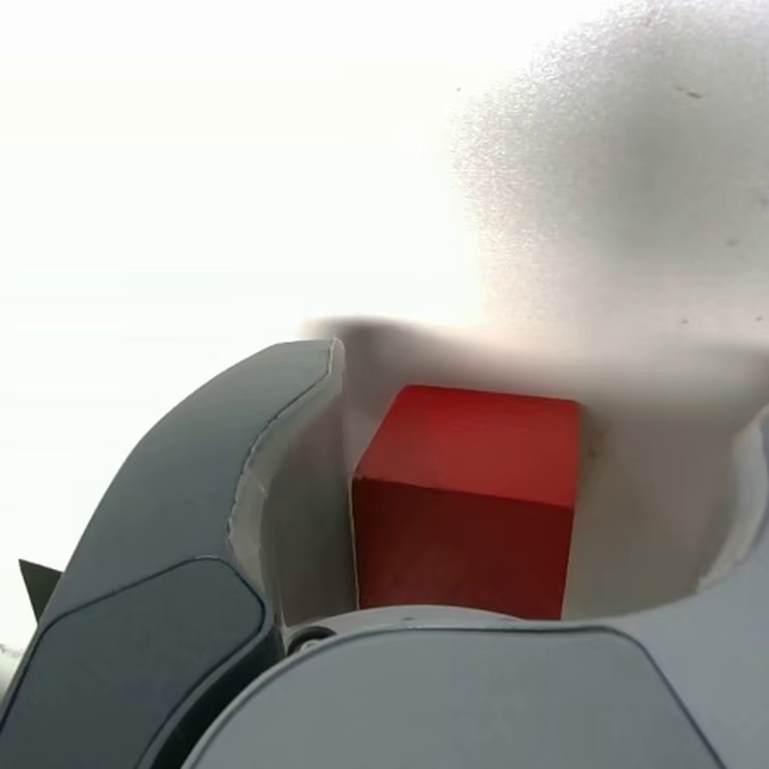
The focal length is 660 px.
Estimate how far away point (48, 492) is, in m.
0.217
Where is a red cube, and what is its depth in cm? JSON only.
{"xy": [464, 481], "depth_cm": 11.8}
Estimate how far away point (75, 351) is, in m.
0.184
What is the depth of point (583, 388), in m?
0.143
